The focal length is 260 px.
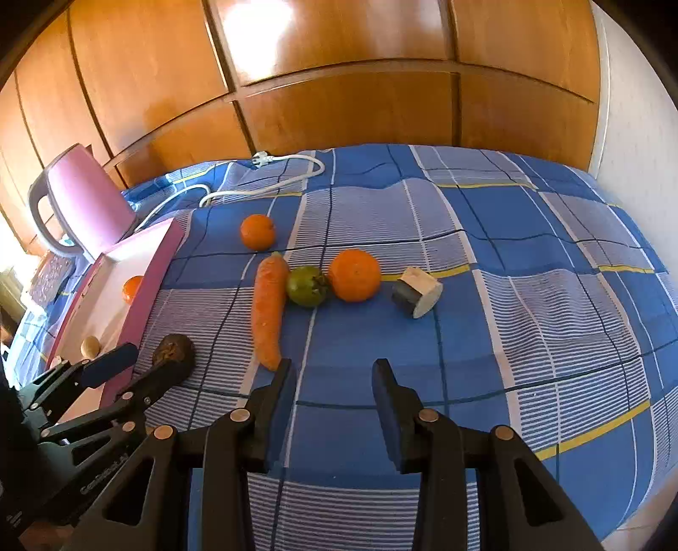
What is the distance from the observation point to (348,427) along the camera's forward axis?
5.45 inches

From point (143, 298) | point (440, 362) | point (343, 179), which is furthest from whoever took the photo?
point (343, 179)

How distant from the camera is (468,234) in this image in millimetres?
222

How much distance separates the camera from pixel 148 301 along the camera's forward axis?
230 mm

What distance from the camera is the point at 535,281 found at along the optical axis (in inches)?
7.00

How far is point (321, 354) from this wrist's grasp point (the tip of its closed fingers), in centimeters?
4.8

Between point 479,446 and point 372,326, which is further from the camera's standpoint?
point 372,326

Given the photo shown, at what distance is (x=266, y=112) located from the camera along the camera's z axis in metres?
0.372

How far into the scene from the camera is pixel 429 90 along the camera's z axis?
0.318 metres

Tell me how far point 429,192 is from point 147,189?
58.8 centimetres

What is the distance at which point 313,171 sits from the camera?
363mm

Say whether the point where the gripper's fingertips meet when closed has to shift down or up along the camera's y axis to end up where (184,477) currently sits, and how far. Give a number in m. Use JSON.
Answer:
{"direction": "down", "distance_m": 0.020}

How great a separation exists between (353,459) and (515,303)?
16.4cm

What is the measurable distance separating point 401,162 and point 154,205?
0.503 meters

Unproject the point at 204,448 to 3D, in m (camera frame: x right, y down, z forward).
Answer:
(-0.040, 0.048, 0.064)

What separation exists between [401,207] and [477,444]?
0.829 feet

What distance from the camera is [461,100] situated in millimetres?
319

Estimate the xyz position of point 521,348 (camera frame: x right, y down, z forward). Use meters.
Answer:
(0.126, 0.035, 0.139)

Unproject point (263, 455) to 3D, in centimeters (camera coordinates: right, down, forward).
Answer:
(-2.0, 4.6, 6.3)

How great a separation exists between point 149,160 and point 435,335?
648mm

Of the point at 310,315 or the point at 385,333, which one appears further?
the point at 310,315

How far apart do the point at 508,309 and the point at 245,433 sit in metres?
0.191

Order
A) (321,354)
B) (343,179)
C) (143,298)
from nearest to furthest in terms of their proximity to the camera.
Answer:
(321,354) → (143,298) → (343,179)

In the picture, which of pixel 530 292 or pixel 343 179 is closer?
pixel 530 292

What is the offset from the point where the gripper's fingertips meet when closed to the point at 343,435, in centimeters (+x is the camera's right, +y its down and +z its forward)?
(0.5, 4.4, 0.7)

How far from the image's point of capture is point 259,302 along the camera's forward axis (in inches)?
7.53

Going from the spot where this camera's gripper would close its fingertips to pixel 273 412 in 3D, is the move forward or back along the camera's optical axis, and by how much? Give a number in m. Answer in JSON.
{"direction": "back", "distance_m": 0.049}
